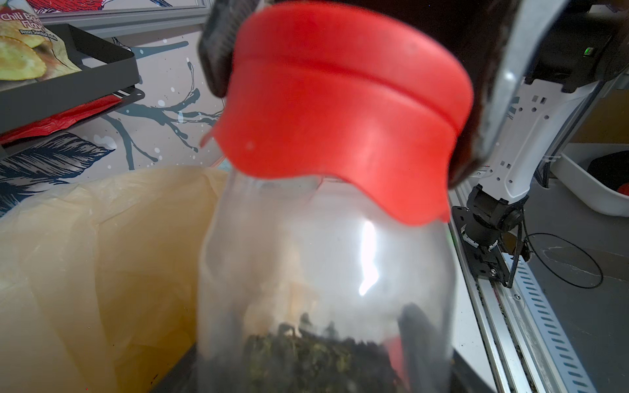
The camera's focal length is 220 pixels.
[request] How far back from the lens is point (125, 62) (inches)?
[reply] 12.5 in
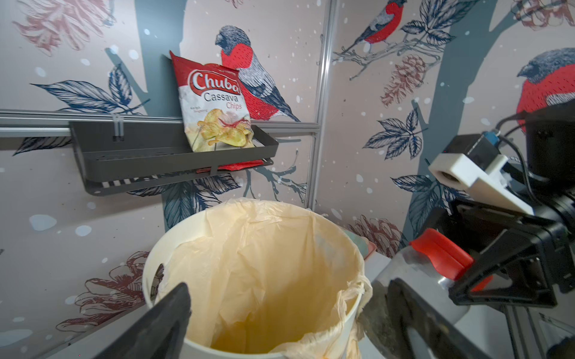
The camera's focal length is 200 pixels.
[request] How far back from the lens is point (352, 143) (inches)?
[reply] 33.8 in
